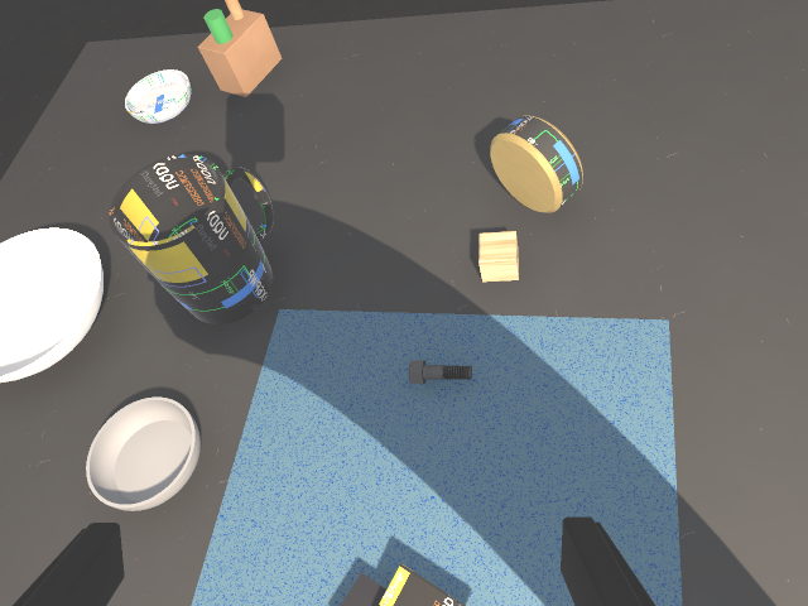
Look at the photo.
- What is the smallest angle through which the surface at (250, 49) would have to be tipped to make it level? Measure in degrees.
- 90°
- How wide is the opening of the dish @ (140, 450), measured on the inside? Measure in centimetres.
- 9cm
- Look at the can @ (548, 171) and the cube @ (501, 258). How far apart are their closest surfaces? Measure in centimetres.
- 4cm
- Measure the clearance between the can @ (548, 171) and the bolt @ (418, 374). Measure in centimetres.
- 16cm
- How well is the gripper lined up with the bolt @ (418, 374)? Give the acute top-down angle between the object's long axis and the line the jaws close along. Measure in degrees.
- 8°
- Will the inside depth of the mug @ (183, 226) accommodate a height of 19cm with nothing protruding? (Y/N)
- N
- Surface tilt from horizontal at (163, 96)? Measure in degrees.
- 0°
